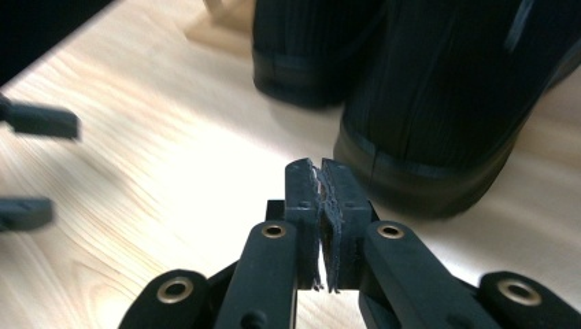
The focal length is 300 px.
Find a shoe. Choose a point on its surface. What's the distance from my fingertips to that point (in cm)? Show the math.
Where the fingertips would meet: at (313, 181), depth ~ 11.2 cm
Shoe: at (313, 34), depth ~ 17.4 cm
Ahead = object depth - fingertip depth = 17.4 - 11.2 = 6.2 cm
Right of the fingertips ~ 0.5 cm
Down from the fingertips ~ -8.2 cm
Straight-line distance = sqrt(ahead**2 + right**2 + down**2) = sqrt(6.2**2 + 0.5**2 + (-8.2)**2) = 10.3 cm
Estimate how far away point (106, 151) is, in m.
0.261
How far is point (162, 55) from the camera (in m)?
0.317
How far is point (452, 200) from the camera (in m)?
0.151
